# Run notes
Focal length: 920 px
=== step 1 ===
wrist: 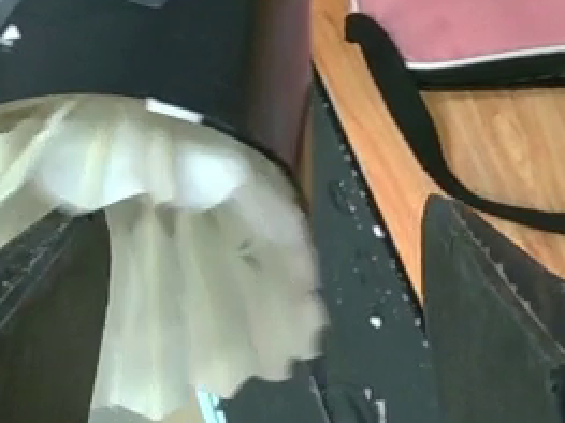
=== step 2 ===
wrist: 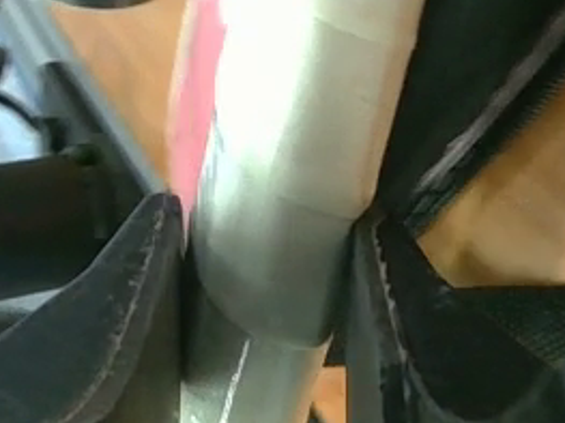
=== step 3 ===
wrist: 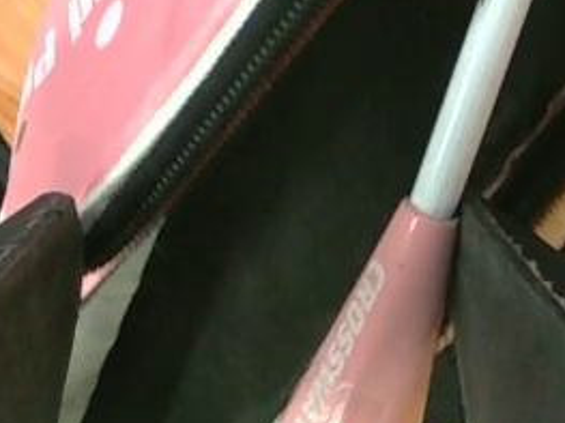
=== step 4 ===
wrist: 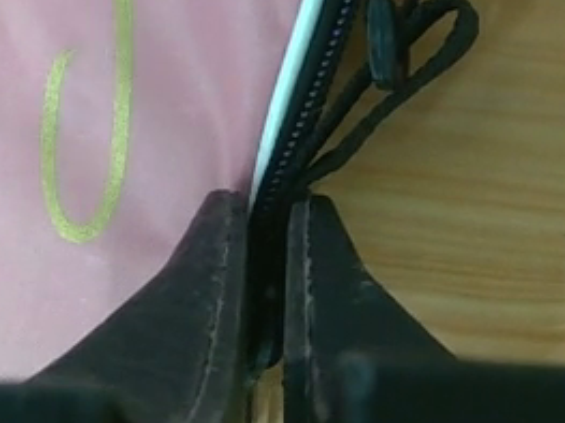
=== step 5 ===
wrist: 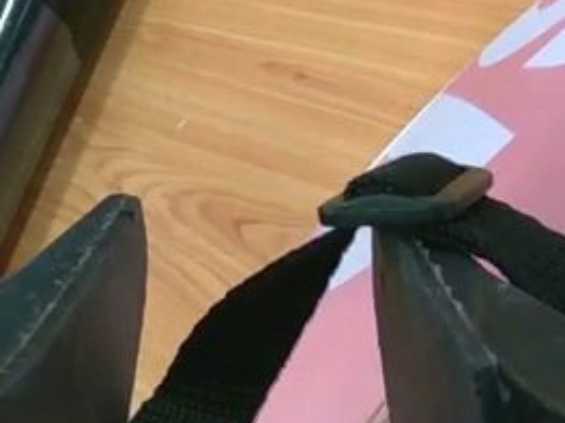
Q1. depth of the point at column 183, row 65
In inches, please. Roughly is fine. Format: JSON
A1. {"answer_in": 16}

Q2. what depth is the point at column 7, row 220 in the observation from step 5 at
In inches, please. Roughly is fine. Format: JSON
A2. {"answer_in": 17}

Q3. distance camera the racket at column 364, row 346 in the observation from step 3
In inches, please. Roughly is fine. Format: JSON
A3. {"answer_in": 6}

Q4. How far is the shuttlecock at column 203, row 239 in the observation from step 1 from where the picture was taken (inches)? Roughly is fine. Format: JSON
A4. {"answer_in": 6}

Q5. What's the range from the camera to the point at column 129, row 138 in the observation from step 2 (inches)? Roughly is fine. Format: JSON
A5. {"answer_in": 17}

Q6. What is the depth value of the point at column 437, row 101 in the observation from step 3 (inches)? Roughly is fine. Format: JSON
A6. {"answer_in": 7}

